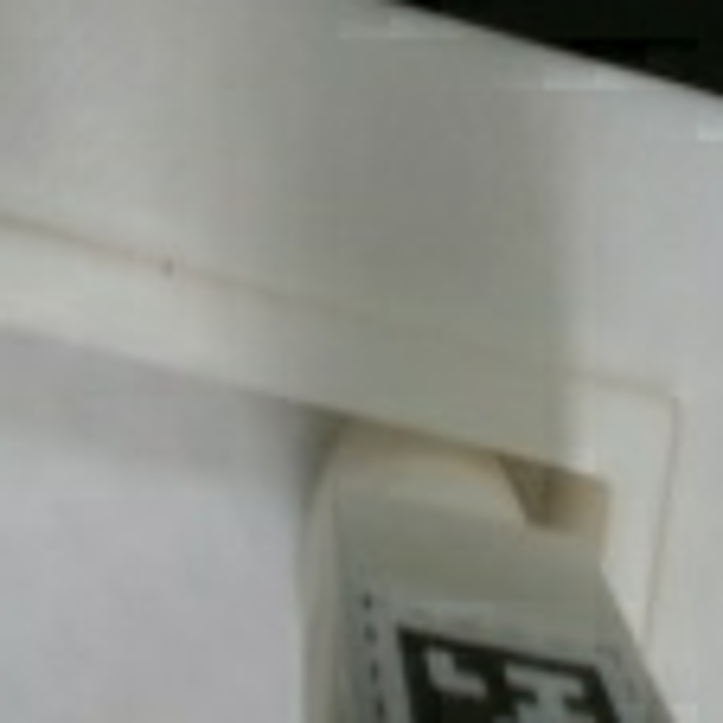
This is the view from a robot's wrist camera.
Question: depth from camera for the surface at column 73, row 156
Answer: around 113 mm

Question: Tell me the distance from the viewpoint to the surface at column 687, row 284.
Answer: around 118 mm

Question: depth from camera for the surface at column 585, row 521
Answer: around 122 mm

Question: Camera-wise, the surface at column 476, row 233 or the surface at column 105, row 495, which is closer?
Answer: the surface at column 476, row 233

